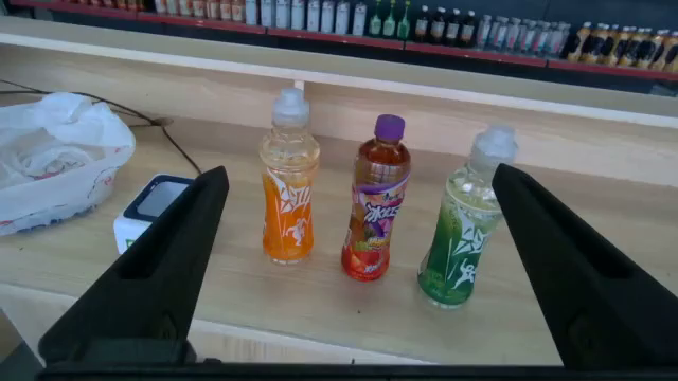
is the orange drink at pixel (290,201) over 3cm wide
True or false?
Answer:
True.
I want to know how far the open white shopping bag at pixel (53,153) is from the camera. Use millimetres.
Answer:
The open white shopping bag at pixel (53,153) sits about 582mm away.
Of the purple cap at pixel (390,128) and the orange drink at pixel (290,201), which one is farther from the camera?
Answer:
It would be the orange drink.
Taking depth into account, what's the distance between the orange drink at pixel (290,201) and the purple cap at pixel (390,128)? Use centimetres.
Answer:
Around 15.2cm.
